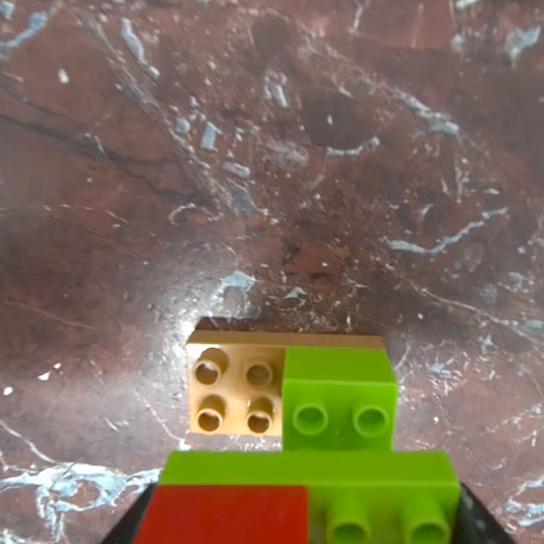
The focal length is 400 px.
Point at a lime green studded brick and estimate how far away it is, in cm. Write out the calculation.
Position in the image: (339, 385)
Endpoints: (282, 398), (396, 399)
Size in pixels = √((396 - 282)² + (399 - 398)²) = 114 px
True size ≈ 3.1 cm
Depth = focal length × true size / size in pixels = 400 × 3.1 / 114 = 10.9 cm
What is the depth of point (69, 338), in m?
0.138
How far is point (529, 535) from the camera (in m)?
0.158
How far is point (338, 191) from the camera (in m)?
0.124
